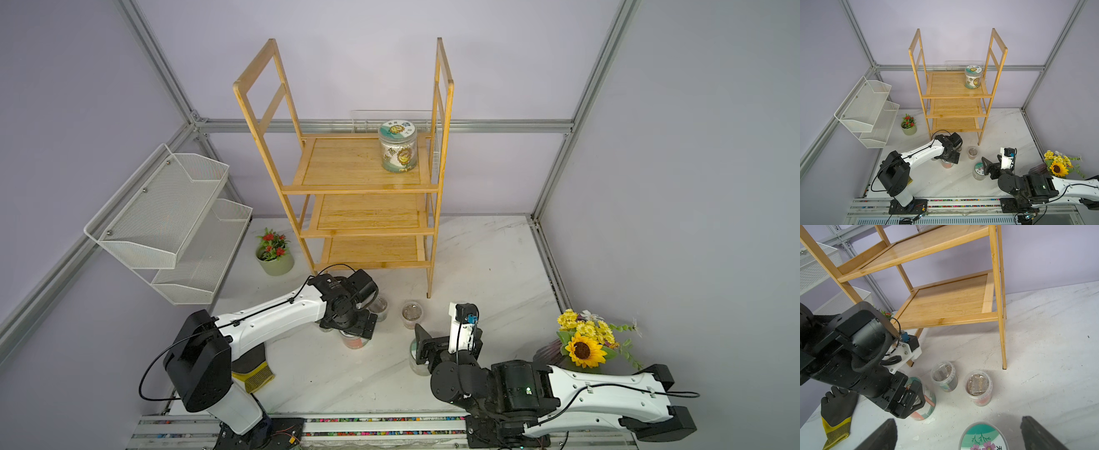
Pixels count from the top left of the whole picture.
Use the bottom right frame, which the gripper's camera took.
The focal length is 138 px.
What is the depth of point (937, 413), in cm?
37.9
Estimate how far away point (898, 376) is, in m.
0.270
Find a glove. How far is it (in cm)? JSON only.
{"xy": [835, 418], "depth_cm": 46.1}
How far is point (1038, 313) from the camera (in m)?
0.503
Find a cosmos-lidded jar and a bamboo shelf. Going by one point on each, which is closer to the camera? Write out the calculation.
Cosmos-lidded jar: pixel (985, 448), depth ~ 22.7 cm
Bamboo shelf: pixel (944, 303), depth ~ 39.7 cm
Compare the depths: 22.7 < 39.7
Answer: cosmos-lidded jar
